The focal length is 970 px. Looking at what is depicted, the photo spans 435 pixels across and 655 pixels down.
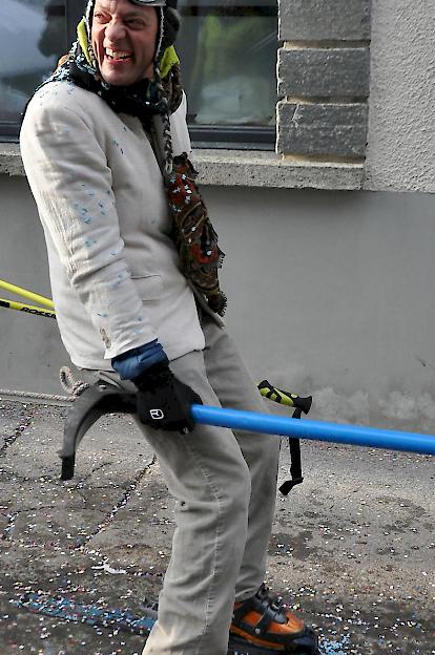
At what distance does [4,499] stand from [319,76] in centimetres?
227

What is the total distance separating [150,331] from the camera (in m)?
2.46

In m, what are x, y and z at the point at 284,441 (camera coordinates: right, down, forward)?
(0.32, 0.55, 4.70)

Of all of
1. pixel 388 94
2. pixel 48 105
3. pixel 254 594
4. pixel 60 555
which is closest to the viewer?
pixel 48 105

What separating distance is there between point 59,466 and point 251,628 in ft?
5.21

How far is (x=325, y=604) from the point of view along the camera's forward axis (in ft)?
11.0

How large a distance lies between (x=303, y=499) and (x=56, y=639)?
4.58 ft

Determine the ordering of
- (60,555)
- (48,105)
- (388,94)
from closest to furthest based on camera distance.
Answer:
(48,105) < (60,555) < (388,94)

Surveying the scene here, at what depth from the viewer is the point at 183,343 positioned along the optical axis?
2.63 meters

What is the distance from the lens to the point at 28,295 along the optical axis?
3.51m

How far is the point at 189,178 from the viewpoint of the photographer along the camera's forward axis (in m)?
2.70

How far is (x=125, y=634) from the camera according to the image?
314 cm

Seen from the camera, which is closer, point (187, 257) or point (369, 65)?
point (187, 257)

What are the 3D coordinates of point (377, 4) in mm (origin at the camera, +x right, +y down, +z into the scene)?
(689, -1390, 4198)

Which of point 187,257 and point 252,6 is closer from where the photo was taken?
point 187,257

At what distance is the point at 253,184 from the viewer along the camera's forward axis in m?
4.47

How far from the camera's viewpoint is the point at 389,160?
4.36m

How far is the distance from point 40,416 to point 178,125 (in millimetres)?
2486

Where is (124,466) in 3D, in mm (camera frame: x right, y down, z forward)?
(-419, 627, 4387)

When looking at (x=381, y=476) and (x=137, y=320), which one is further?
(x=381, y=476)

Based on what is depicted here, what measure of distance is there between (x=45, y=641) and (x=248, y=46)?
299 centimetres

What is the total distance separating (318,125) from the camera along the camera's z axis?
4.34 meters

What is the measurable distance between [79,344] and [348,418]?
2.32 m
